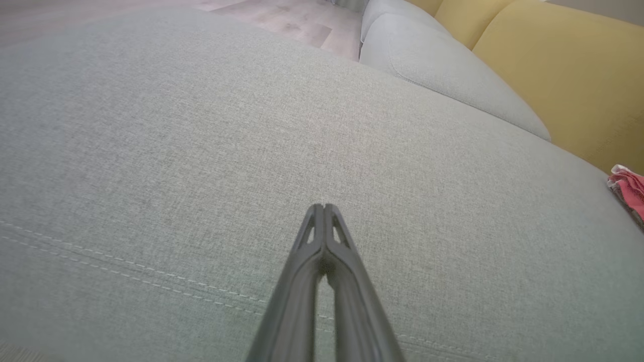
Identify the one closer to the camera: the spot at pixel [296, 217] or the spot at pixel [329, 161]. spot at pixel [296, 217]
Identify the one closer to the camera: the spot at pixel [363, 151] or the spot at pixel [445, 123]. spot at pixel [363, 151]
Identify the one closer to the camera: the spot at pixel [249, 109] or the spot at pixel [159, 48]. spot at pixel [249, 109]
Give me the range from the camera to the spot at pixel [466, 182]. I need it in mm. Number only. 261
